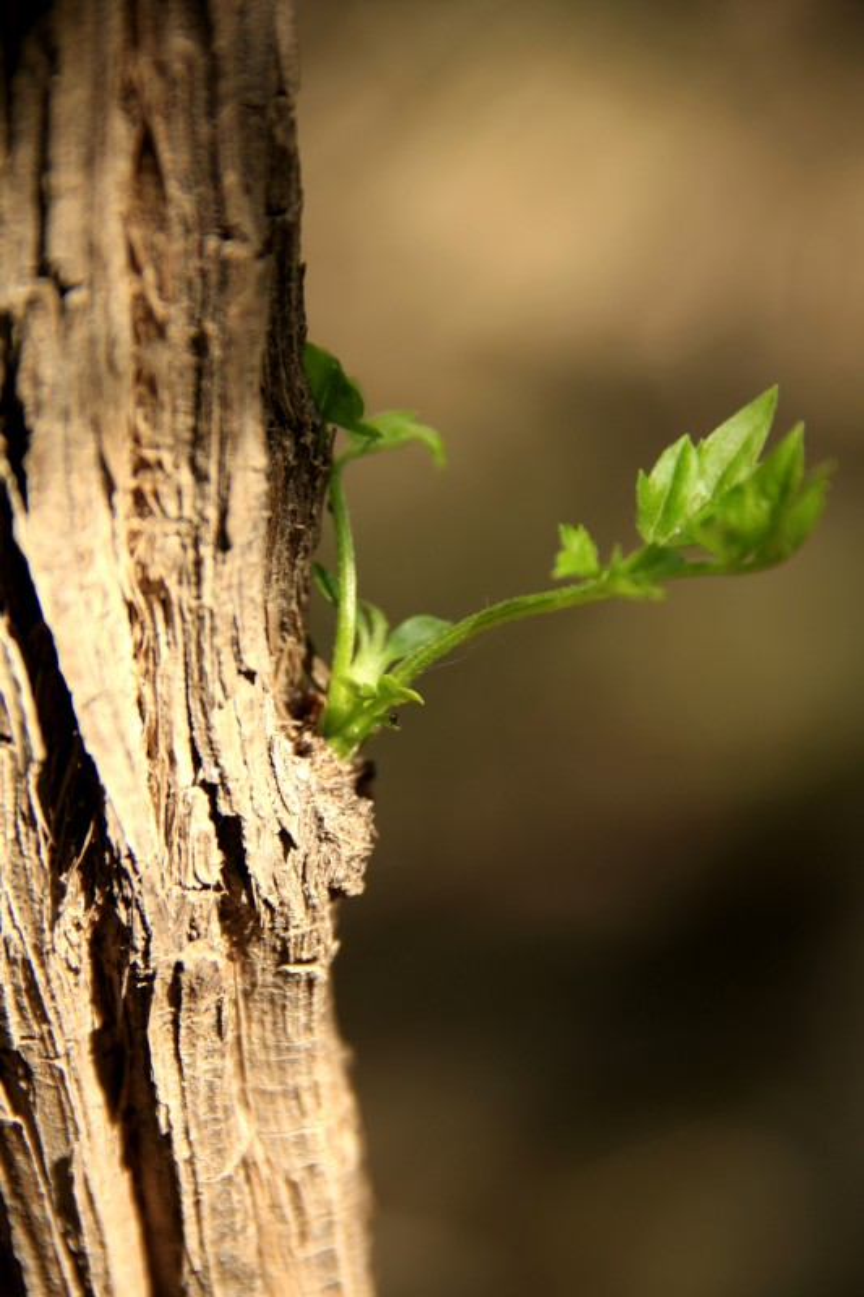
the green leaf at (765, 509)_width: 0.9cm
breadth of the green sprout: 3.8cm
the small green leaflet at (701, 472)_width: 0.8cm
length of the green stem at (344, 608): 3.1cm
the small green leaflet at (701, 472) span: 2.0cm
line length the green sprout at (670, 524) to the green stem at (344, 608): 3.9cm
